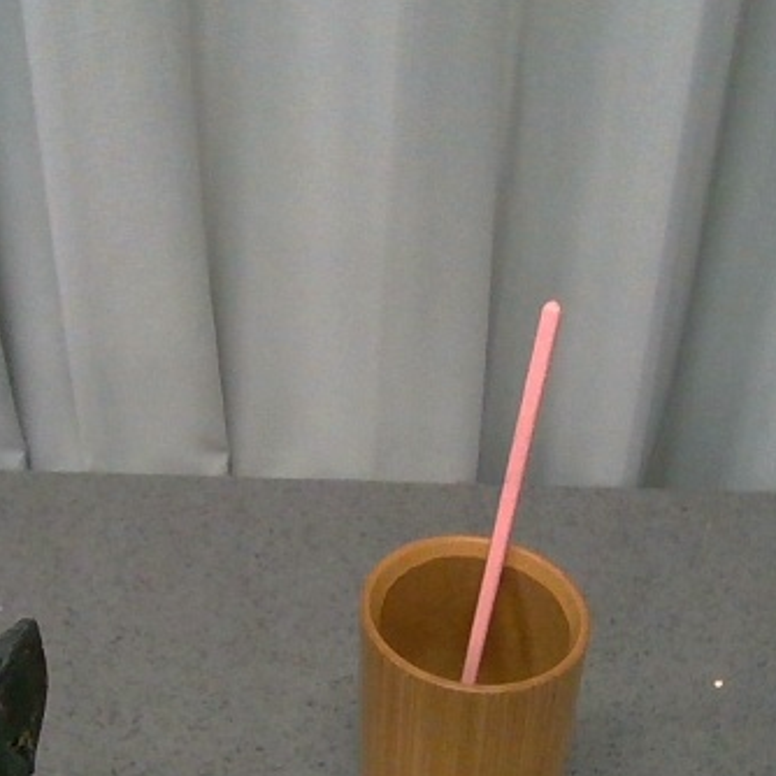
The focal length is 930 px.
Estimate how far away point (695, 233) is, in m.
0.579
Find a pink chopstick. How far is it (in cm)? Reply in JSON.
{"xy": [512, 496], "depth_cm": 35.1}
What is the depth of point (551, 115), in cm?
53.9
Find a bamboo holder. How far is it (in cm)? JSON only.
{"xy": [468, 772], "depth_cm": 31.9}
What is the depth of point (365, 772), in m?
0.358
